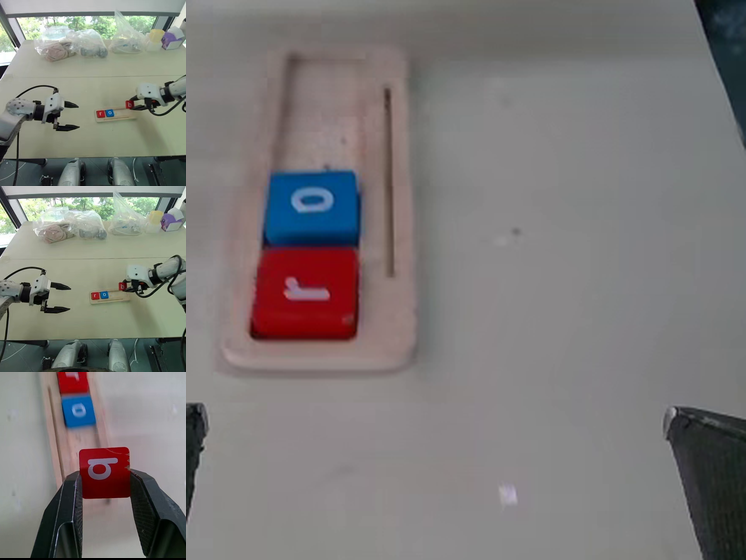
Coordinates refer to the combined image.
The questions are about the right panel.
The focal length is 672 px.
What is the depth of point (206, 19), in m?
0.301
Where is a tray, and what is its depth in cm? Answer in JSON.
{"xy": [335, 105], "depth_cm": 25.9}
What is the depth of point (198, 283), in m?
0.211
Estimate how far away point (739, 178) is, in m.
0.246
